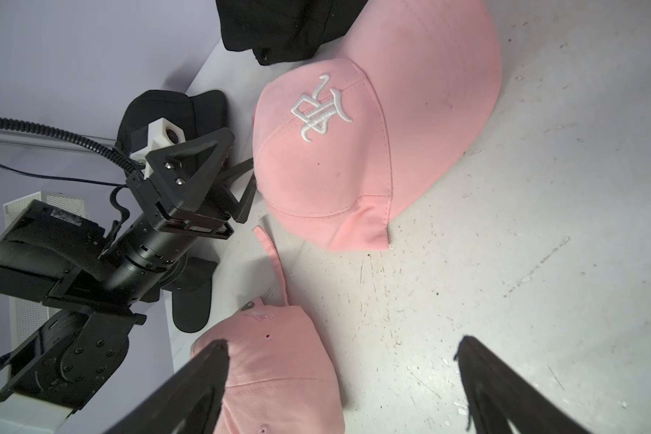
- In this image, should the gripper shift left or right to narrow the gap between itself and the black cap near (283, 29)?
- Left.
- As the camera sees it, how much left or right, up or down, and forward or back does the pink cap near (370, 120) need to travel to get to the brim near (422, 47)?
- 33 millimetres to the right, 39 millimetres up and 14 millimetres back.
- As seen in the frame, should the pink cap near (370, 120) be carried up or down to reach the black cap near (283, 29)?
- Up.
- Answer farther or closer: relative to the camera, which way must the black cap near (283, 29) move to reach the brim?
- Closer.
